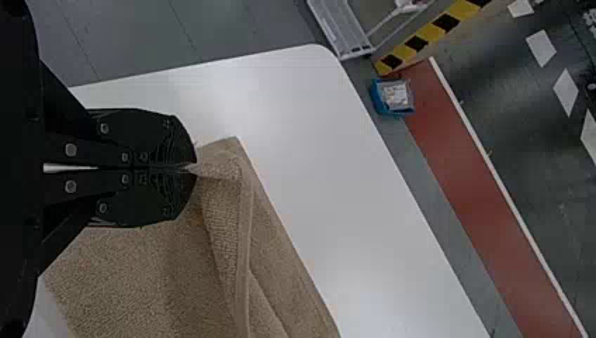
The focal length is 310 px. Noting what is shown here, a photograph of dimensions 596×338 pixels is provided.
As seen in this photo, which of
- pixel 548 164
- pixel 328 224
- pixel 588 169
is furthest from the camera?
pixel 588 169

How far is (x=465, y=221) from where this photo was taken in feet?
6.885

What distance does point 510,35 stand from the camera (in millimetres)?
4488

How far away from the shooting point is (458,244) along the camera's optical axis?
1.969 meters

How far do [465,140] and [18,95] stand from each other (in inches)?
111.29

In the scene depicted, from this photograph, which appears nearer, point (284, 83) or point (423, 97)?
point (284, 83)

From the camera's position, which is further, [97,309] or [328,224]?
[328,224]

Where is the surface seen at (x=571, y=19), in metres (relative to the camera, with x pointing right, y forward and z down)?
(7.605, 8.412, -4.135)

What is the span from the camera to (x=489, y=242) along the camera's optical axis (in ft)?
7.213

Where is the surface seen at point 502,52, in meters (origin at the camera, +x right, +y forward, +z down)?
(2.681, 3.951, -1.506)

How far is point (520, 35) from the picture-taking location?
15.977 feet

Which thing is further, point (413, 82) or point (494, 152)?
point (494, 152)

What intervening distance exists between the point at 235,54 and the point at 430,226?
1.482 m

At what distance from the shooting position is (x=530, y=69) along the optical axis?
4521 mm

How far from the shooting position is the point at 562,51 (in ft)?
21.416

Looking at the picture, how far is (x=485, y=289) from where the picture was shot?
77.95 inches

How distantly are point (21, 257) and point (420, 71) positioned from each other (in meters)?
2.701

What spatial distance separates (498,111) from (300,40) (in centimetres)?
254.5

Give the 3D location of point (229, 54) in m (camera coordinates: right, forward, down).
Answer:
(-0.310, 1.380, -0.515)

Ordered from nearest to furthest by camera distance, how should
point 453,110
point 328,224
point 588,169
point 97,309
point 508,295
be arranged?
point 97,309, point 328,224, point 508,295, point 453,110, point 588,169

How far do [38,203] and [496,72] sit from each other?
172.22 inches

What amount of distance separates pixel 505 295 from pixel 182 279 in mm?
2539

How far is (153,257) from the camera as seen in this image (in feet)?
0.784
